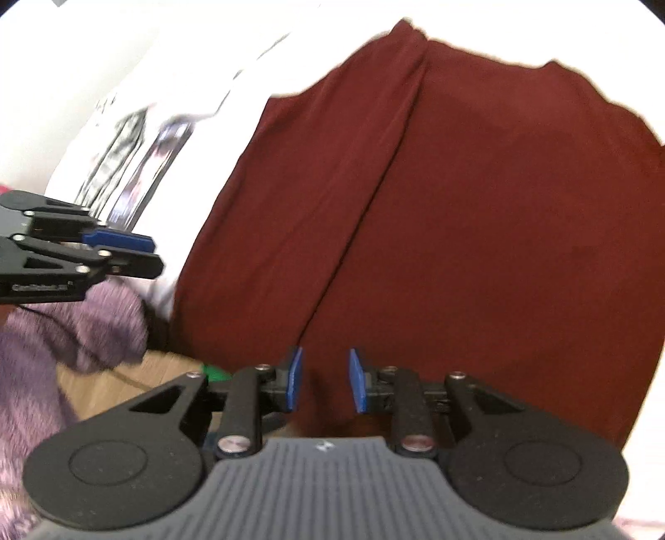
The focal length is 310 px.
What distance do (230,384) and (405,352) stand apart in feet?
0.373

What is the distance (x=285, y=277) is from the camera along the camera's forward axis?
0.207m

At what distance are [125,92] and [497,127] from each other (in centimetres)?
53.2

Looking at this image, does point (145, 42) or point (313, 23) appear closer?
point (313, 23)

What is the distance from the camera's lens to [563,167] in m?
0.175

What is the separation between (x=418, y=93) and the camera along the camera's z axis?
9.15 inches

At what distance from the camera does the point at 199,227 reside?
25.4 centimetres

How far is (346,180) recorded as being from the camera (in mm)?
216

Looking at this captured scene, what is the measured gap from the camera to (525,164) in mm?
186

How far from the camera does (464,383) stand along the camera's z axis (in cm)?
8.1

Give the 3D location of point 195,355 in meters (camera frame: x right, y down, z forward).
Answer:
(-0.101, 0.057, 0.213)

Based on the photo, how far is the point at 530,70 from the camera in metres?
0.215

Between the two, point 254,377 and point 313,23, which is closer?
point 254,377

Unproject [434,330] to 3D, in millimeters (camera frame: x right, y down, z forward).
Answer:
(60, 30, 170)

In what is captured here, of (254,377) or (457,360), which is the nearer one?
(254,377)

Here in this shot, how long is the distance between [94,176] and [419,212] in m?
0.446

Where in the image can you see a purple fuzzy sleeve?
(83, 332)

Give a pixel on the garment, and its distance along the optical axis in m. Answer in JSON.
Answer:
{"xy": [498, 229], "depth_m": 0.178}

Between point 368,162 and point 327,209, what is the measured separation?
4.7 cm
